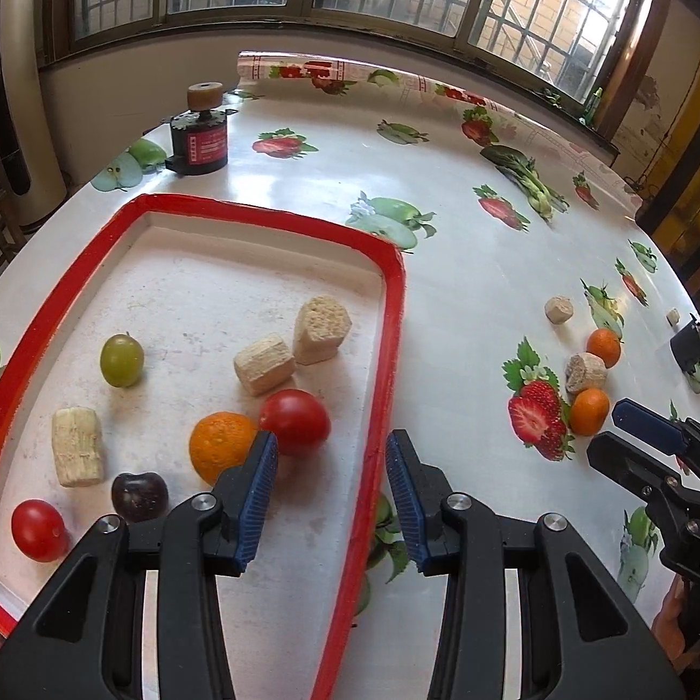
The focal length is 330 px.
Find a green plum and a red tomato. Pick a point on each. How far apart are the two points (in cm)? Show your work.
Green plum: pixel (121, 361), depth ≈ 14.6 cm
Red tomato: pixel (298, 419), depth ≈ 14.2 cm
Offset in the image plane ≈ 9.6 cm
Depth offset = 14.6 - 14.2 = 0.4 cm
Straight-line distance = sqrt(offset in the image plane^2 + depth offset^2) = sqrt(9.6^2 + 0.4^2) = 9.6 cm
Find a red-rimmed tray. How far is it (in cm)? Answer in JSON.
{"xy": [46, 327], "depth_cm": 14.6}
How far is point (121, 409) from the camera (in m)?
0.152
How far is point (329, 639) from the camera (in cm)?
10.4
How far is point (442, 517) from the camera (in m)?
0.074
